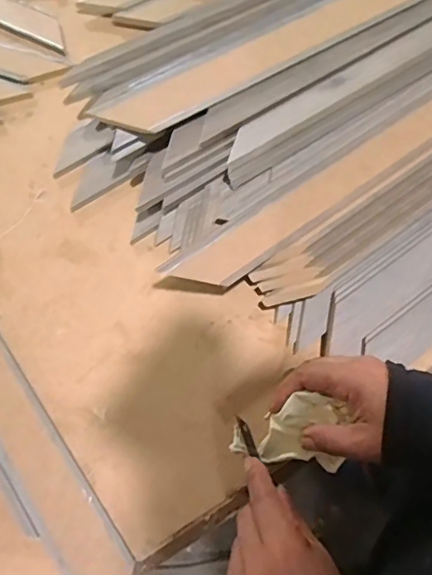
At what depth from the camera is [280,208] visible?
1.353ft

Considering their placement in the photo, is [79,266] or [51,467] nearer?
[51,467]

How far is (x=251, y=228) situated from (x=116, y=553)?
267mm

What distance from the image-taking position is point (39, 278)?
0.469 metres

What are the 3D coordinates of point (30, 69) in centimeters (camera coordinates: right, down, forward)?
(-21.0, -24.9, 55.8)

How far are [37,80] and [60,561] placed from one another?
47.7cm

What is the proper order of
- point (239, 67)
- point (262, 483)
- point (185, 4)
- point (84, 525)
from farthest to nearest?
point (185, 4) > point (239, 67) > point (84, 525) > point (262, 483)

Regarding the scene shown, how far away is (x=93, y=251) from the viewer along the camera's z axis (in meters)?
0.478

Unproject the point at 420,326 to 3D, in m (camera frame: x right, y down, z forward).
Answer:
(0.180, 0.034, 0.414)

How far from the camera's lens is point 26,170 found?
1.691 ft

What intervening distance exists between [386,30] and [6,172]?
41.2 cm

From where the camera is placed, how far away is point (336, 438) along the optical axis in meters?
0.349

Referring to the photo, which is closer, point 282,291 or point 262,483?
point 262,483

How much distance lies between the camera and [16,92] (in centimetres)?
54.9

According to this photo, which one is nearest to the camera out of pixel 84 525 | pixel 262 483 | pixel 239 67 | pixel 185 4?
pixel 262 483

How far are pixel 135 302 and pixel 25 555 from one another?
0.681 ft

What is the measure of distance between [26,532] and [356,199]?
37.4 cm

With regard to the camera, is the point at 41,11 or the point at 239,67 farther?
the point at 41,11

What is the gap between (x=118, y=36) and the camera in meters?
0.574

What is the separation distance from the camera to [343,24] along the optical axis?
46.1 cm

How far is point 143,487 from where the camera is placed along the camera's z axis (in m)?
0.401

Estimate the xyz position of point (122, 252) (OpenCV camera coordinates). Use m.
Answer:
(-0.089, -0.035, 0.476)

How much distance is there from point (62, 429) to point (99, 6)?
0.485m
